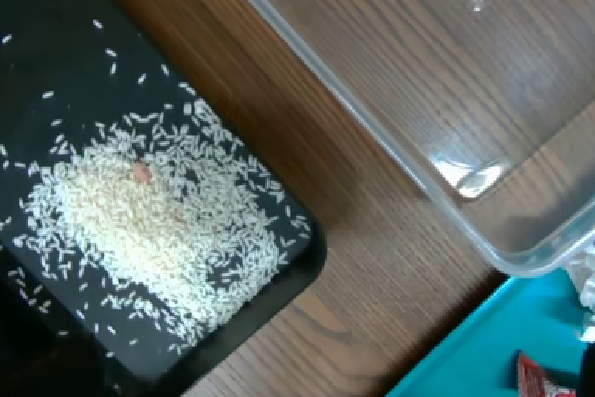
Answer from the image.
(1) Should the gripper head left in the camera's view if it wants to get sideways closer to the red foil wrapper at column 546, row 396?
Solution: no
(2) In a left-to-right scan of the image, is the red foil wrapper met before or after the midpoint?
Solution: after
